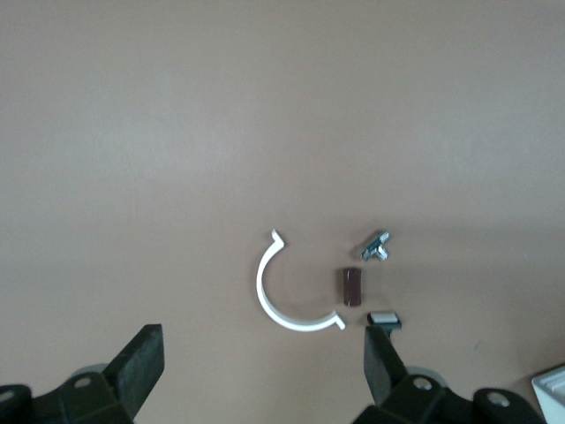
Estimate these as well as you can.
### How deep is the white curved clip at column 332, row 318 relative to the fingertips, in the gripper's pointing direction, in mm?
403 millimeters.

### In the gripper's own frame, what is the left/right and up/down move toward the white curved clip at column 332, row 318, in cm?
8.9 centimeters to the right; 14.7 centimeters down.

